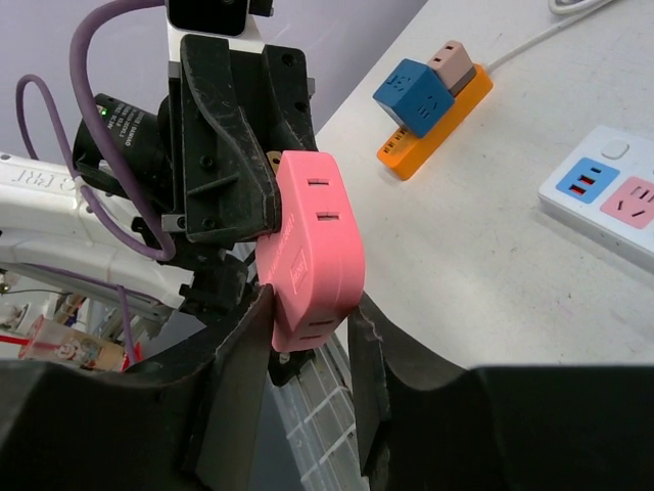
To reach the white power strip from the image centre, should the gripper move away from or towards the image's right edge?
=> Towards
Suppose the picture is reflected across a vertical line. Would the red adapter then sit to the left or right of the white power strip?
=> Right
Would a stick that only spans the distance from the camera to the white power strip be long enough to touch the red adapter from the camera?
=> Yes
